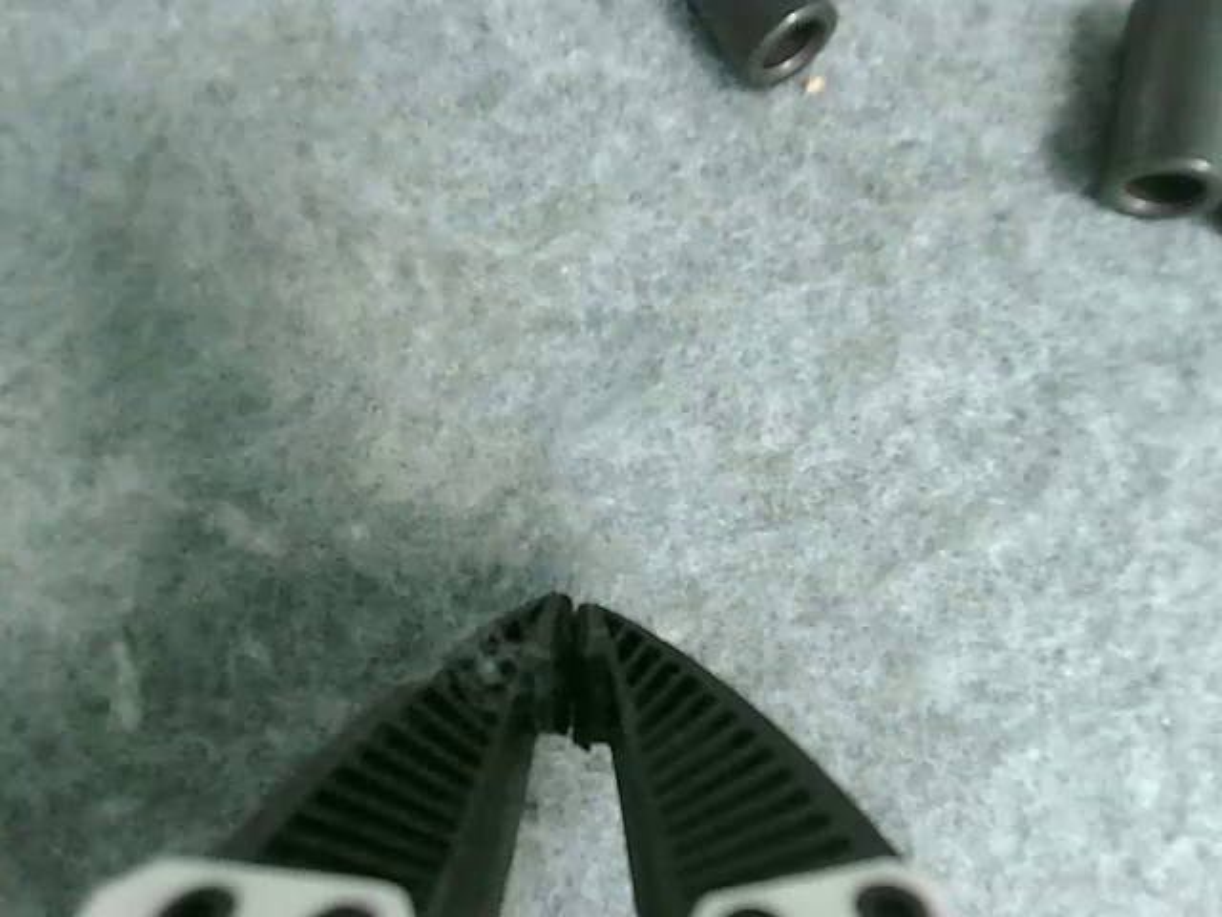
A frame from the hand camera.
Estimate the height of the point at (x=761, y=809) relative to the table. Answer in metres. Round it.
0.05 m
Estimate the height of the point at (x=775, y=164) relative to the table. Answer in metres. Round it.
0.00 m
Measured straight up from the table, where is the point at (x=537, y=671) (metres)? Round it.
0.03 m
